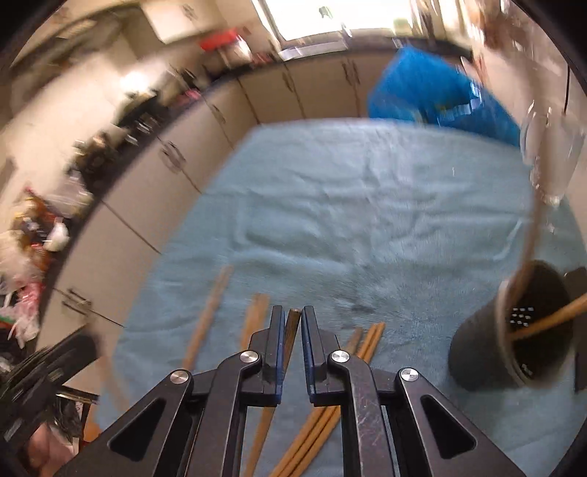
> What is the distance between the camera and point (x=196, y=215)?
36 cm.
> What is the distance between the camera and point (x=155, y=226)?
90 cm.
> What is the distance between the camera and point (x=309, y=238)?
27 cm.
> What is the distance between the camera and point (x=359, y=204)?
27 cm.
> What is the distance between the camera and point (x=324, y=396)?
6 cm.
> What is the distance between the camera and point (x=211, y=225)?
33 cm.
